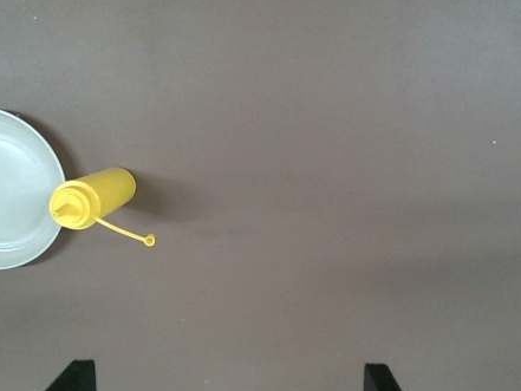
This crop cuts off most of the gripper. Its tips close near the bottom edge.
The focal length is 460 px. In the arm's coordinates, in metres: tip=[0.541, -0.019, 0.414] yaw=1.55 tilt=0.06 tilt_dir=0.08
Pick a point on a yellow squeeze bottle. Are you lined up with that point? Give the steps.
Yellow squeeze bottle: at (95, 197)
Spot straight below the gripper: (250, 198)
Error right in the picture ≈ -0.148 m
Error up in the picture ≈ 0.023 m
Picture right, in the arm's axes = (cos(yaw), sin(yaw)) = (cos(1.55), sin(1.55)) = (0.021, 1.000)
Picture up, in the arm's axes = (-sin(yaw), cos(yaw)) = (-1.000, 0.021)
Move = error right × picture right + error up × picture up = -0.148 × (0.021, 1.000) + 0.023 × (-1.000, 0.021) = (-0.026, -0.148) m
Goal = tip + move = (0.541, -0.019) + (-0.026, -0.148) = (0.515, -0.167) m
Length of the move = √((-0.026)² + (-0.148)²) = 0.150 m
Lined up (within 0.02 m)? 0.150 ≥ 0.02, so no
